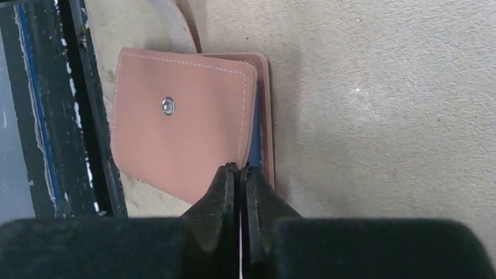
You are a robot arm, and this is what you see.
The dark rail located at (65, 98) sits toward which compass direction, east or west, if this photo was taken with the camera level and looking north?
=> West
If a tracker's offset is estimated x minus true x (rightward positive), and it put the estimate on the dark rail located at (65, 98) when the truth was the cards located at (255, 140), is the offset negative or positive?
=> Negative
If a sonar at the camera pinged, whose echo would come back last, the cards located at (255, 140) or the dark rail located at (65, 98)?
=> The dark rail
